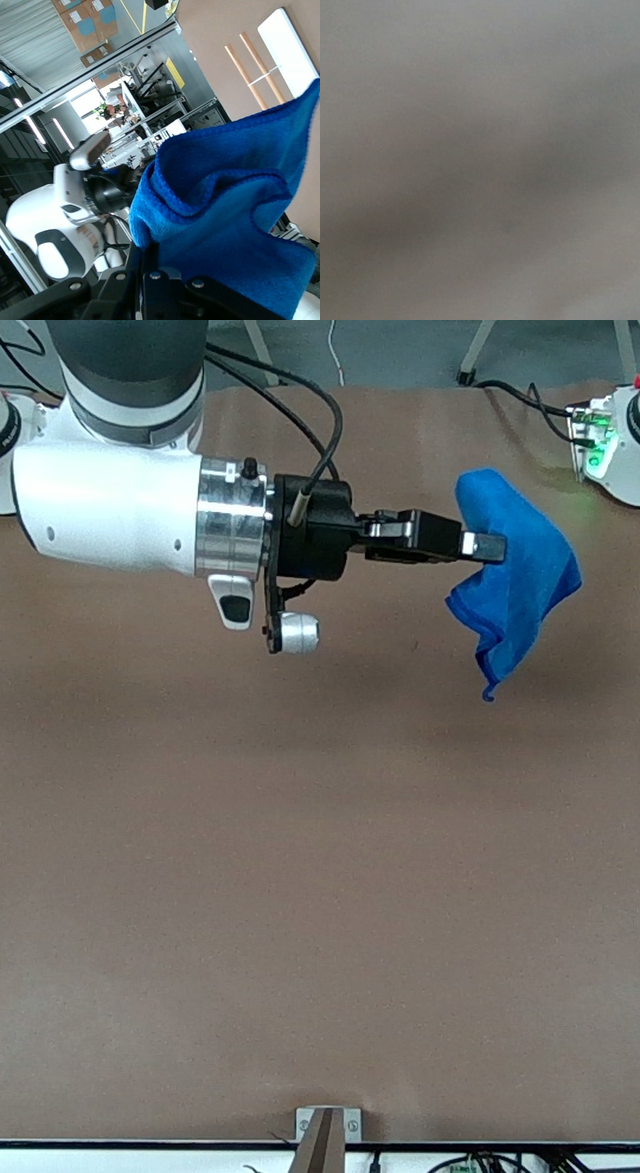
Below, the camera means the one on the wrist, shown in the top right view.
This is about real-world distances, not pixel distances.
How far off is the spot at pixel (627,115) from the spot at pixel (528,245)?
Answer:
About 24.7 cm
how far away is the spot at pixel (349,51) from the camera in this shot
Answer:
About 51.5 cm
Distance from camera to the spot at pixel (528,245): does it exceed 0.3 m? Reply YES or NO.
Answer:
YES
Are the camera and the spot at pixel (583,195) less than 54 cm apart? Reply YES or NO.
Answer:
NO
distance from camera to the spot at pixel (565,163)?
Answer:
About 68.0 cm
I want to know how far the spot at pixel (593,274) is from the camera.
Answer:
About 74.6 cm
